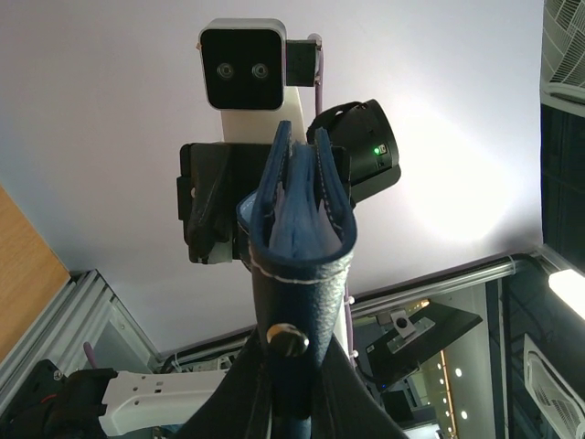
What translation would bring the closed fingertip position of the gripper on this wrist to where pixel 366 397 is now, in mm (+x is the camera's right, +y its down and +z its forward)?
(12, -4, -36)

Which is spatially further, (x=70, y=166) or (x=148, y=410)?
(x=70, y=166)

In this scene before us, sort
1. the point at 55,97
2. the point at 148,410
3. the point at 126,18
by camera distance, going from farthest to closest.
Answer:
the point at 55,97 > the point at 126,18 > the point at 148,410

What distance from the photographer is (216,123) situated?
60.7cm

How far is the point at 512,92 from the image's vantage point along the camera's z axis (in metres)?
0.62

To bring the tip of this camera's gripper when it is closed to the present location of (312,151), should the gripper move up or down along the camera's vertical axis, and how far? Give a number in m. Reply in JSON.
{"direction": "up", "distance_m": 0.052}

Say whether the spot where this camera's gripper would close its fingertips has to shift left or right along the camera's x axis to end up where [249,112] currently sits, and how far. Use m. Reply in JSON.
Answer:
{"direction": "left", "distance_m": 0.023}

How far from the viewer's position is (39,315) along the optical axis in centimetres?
57.1

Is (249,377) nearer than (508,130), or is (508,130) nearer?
(249,377)

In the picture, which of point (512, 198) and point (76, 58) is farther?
point (512, 198)

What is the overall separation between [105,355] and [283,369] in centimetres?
75.1

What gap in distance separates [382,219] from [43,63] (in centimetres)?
64.0

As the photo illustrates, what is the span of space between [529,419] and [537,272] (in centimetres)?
454.0

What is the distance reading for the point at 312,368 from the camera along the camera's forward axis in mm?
67

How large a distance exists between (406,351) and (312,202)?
0.75 m

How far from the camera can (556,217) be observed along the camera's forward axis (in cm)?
274.0

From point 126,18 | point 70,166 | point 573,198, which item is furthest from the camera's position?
point 573,198

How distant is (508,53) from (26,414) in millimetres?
886

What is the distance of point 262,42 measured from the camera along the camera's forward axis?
17.4 centimetres

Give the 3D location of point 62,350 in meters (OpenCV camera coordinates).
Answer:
(-0.378, 0.223, 0.591)

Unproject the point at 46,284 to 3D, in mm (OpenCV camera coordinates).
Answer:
(-413, 115, 601)

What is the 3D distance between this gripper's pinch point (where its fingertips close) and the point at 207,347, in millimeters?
813

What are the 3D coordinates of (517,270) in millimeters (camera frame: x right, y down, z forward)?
(502, 117, 781)

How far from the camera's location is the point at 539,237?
0.77 m

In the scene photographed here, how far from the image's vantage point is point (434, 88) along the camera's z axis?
0.60 m

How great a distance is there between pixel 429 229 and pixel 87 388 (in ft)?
2.13

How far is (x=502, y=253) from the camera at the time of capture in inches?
30.98
